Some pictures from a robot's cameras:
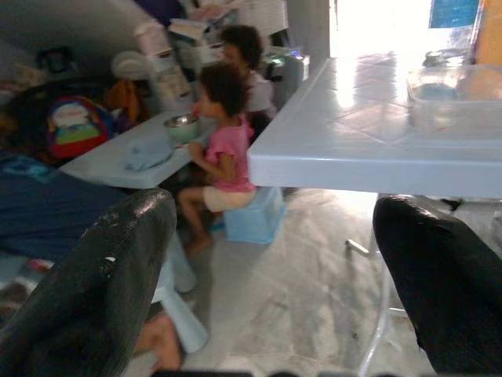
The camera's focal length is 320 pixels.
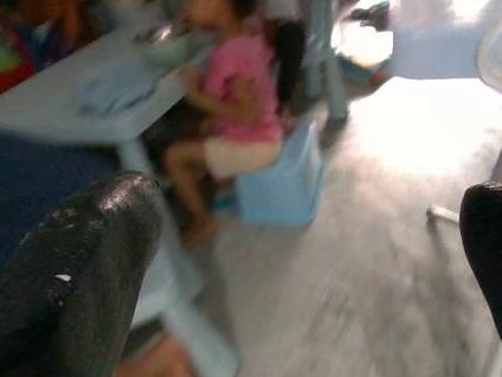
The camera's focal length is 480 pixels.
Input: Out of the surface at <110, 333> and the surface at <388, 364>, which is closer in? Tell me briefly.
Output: The surface at <110, 333>, by the look of it.
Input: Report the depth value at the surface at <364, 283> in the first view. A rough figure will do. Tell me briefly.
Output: Roughly 108 cm.
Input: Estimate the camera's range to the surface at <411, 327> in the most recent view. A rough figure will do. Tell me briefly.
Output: Approximately 97 cm.
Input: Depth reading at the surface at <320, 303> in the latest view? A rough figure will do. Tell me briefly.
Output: It's about 106 cm away.
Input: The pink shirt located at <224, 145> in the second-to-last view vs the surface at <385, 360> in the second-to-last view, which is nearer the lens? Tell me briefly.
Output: It's the surface at <385, 360> in the second-to-last view.
